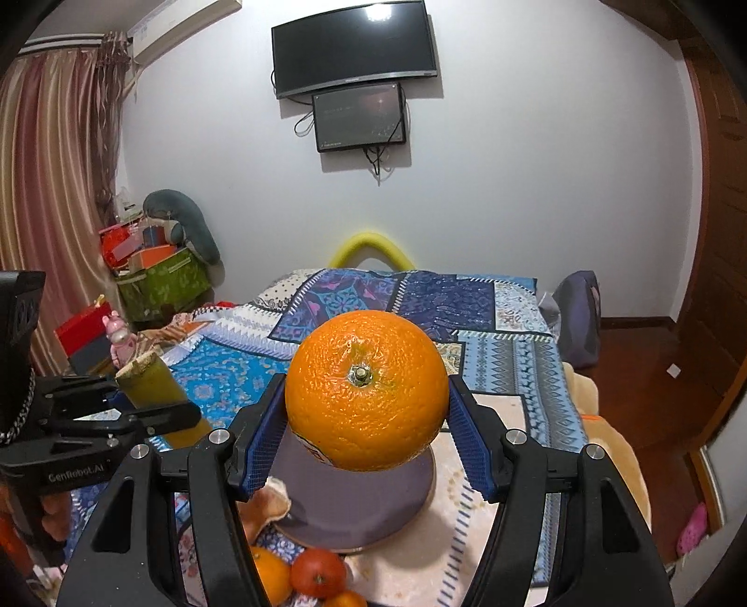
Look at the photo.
To grasp the orange located at [367, 384], the gripper must open about 6 cm.
The dark round plate appears at a camera distance of 24 cm.
The distance of the dark round plate located at [341, 511] from the orange located at [367, 384] is about 24 cm.
The orange located at [367, 384] and the patchwork cloth located at [486, 325] differ in depth, and the closer of them is the orange.
